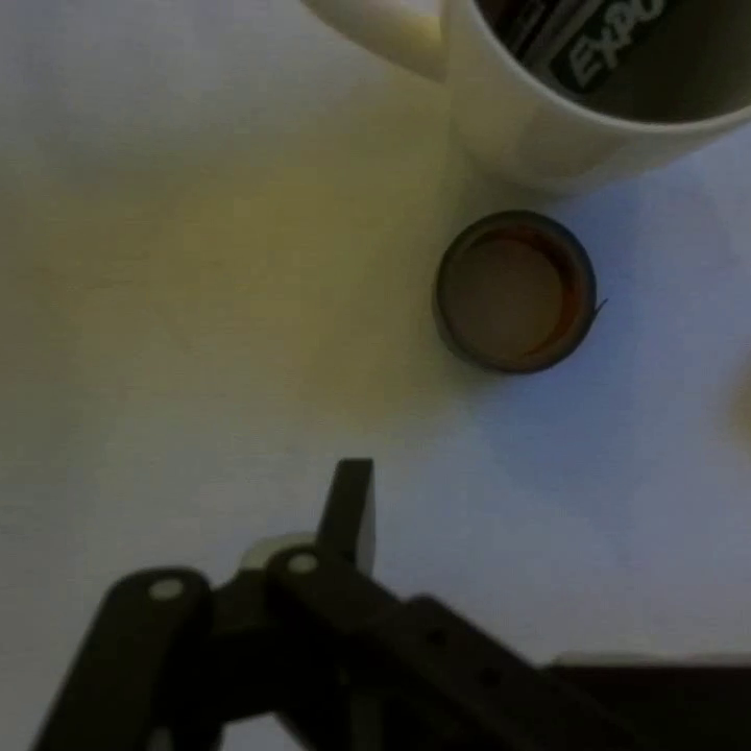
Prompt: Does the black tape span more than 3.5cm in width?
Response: yes

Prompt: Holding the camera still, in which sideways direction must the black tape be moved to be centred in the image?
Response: left

